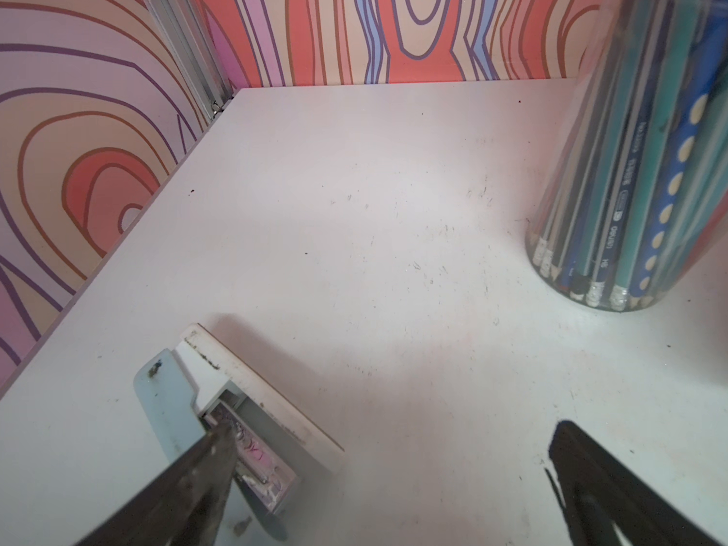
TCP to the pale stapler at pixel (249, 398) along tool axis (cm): 4.2
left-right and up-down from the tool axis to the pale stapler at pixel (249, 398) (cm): left by 6.4 / down by 3.2
